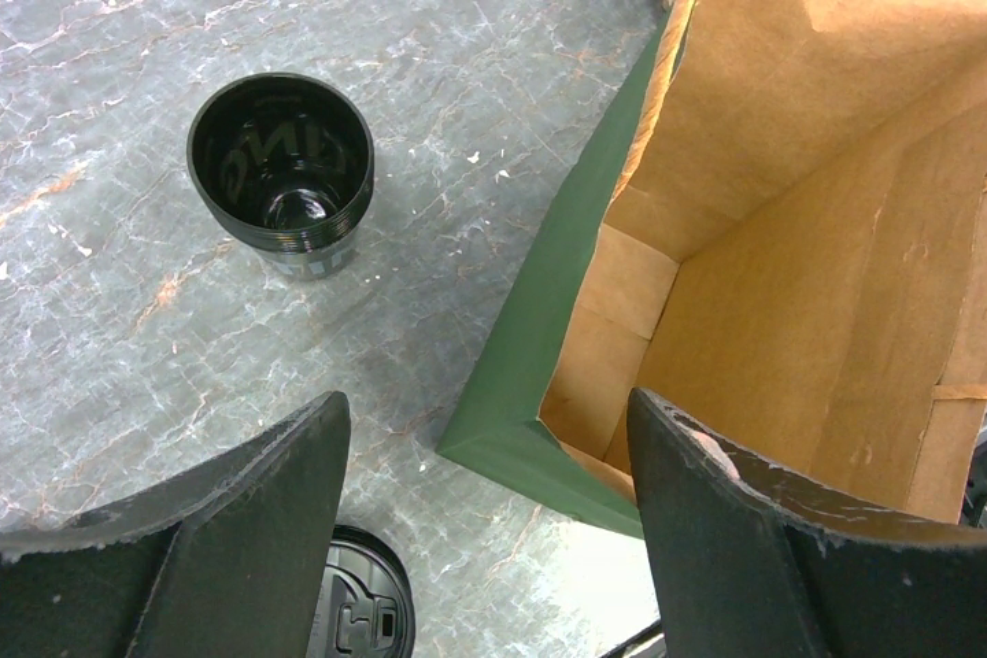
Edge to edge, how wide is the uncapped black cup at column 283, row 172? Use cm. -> about 9.3 centimetres
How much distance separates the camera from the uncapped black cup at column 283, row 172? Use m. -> about 0.368 metres
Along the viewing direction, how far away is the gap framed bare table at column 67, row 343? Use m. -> about 0.363 metres
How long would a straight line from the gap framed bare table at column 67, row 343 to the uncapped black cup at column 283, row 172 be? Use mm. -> about 170 millimetres
